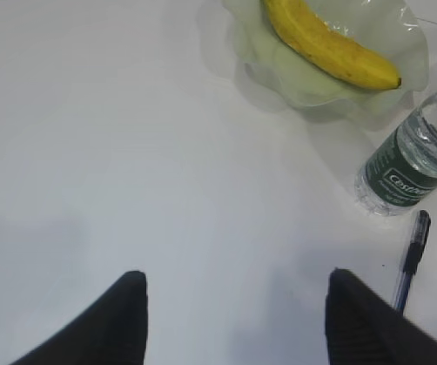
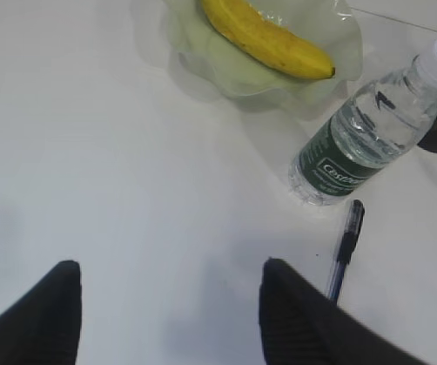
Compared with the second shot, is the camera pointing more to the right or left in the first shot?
left
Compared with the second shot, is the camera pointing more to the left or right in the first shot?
left
